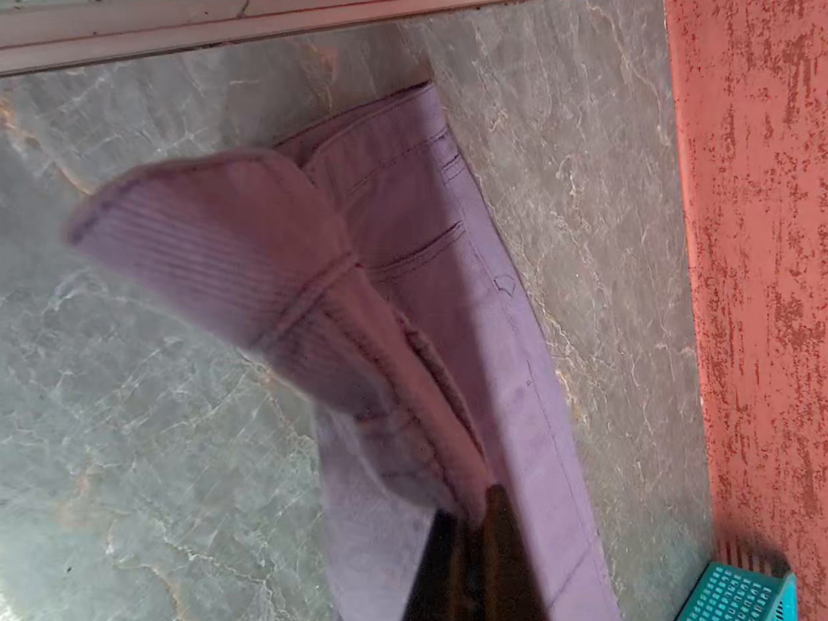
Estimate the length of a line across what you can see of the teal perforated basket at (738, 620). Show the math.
Actual size: about 17.9 cm
Edge pixels: (681, 611), (796, 611)
Size in the image = 796 - 681 = 115 px
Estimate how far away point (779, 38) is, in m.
0.46
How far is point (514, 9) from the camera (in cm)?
36.2
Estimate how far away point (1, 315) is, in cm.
19.6
